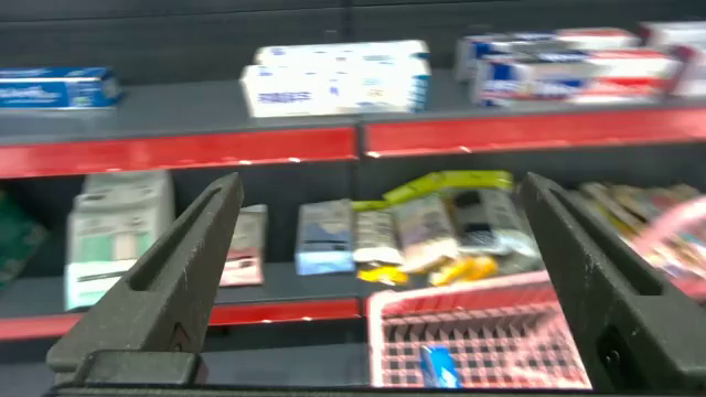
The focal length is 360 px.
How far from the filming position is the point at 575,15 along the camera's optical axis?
0.677m

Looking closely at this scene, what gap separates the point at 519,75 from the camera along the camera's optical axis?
446 mm

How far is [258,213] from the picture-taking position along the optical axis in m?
0.878

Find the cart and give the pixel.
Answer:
(474,331)

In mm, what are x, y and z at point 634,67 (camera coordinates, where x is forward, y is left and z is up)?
(445, -351, 168)

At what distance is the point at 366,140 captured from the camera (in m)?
0.452

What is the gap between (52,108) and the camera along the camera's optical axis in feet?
1.611

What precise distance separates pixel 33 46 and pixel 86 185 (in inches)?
11.67

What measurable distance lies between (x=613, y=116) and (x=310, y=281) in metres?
0.599

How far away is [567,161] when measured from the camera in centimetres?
87.7

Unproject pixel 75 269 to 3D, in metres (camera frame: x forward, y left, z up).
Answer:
(0.730, 0.573, -0.140)

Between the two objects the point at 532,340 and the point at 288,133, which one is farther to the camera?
the point at 532,340

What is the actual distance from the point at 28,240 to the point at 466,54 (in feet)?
3.272

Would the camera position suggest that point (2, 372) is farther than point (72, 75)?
Yes

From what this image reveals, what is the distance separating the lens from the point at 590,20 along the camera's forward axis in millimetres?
682

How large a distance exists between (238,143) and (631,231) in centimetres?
84.3

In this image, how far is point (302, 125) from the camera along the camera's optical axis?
0.446 m

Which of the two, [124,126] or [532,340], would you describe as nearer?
[124,126]
